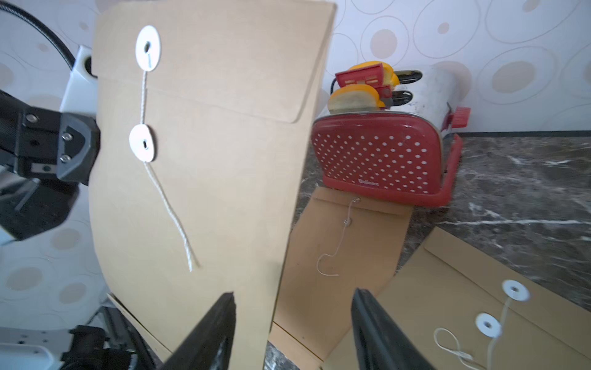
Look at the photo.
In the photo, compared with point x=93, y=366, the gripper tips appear higher.
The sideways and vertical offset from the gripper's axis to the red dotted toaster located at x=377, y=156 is 14.7 centimeters to the right and 3.8 centimeters down.
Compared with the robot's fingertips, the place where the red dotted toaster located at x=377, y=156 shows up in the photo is higher.
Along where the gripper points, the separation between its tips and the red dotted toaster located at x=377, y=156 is 29.4 centimeters.
